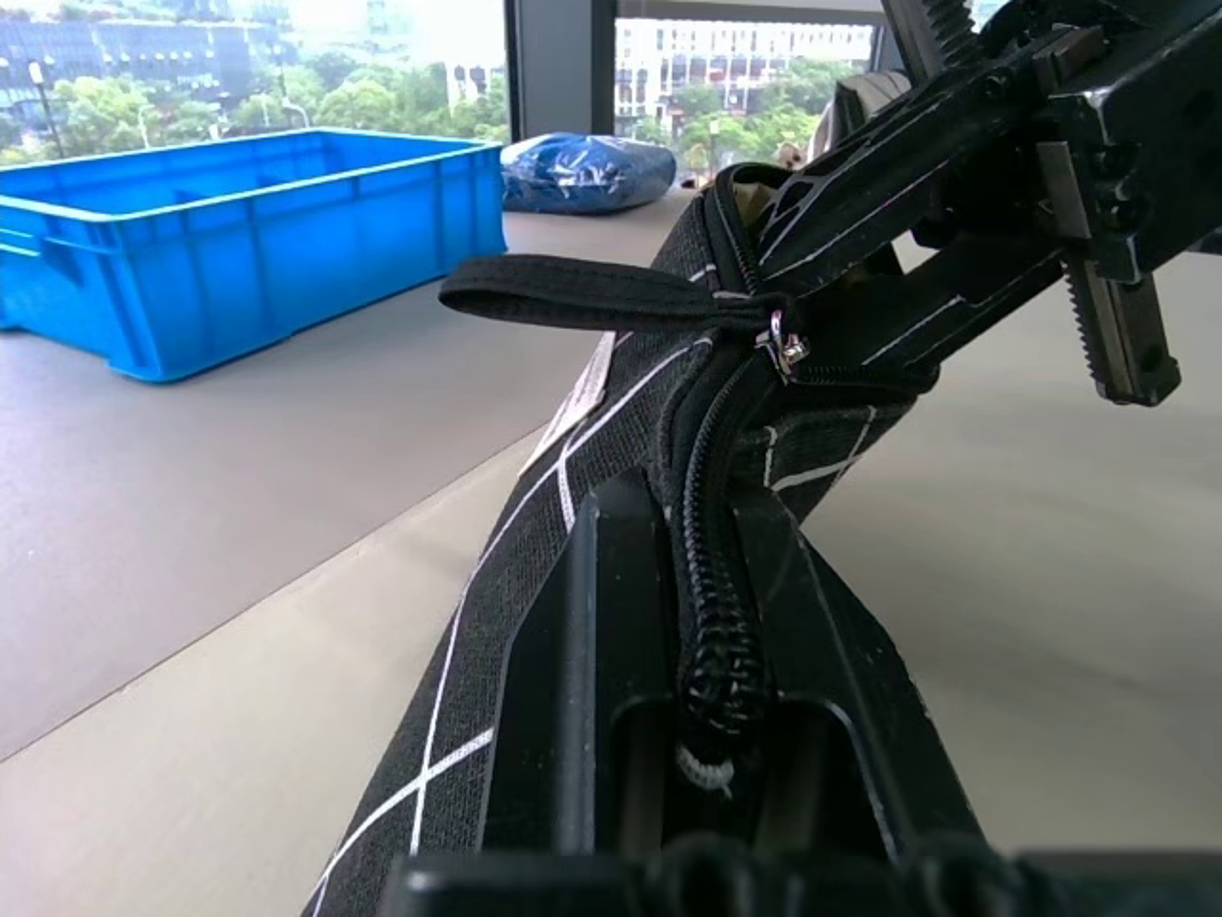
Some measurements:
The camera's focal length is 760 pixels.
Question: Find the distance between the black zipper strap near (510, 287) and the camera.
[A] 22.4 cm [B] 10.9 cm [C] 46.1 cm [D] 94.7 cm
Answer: [B] 10.9 cm

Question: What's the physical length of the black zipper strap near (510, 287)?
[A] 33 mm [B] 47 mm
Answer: [B] 47 mm

